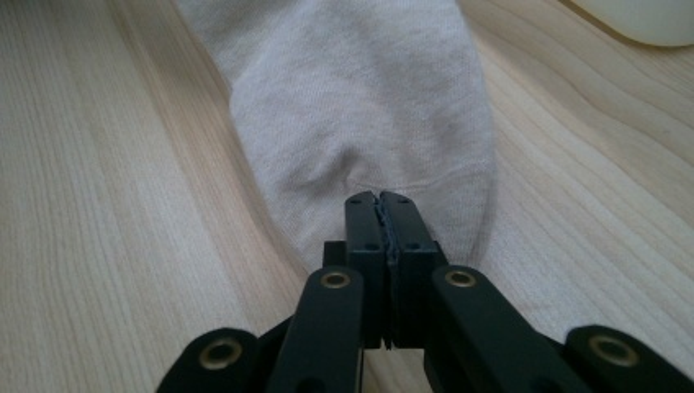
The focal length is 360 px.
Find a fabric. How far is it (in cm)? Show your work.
Pixel: (360, 107)
Edge pixels: (239, 135), (491, 135)
Span in the image = 491 - 239 = 252 px
Physical span ~ 7.7 cm
Depth = focal length * physical span / span in the image = 360 * 7.7 / 252 = 11.0 cm
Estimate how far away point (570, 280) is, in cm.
10.8
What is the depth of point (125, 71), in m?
0.157
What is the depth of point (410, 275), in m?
0.069
